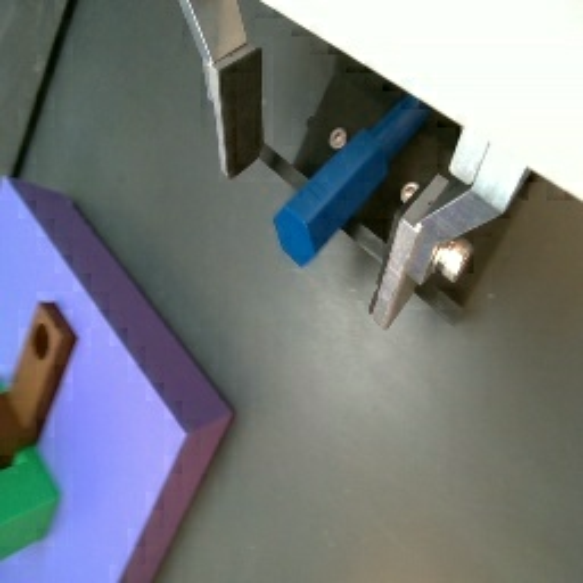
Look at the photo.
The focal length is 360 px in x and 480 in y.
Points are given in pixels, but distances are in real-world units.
The straight-line distance between the spot at pixel [524, 442] and the spot at pixel [486, 556] is 2.0 inches.
The straight-line distance between the spot at pixel [563, 401] and the spot at pixel [338, 196] is 5.4 inches.
The straight-line distance between the spot at pixel [376, 358] and the spot at pixel [228, 203] is 5.2 inches.
In this image, the depth of the spot at pixel [338, 196] is roughly 5.9 inches.
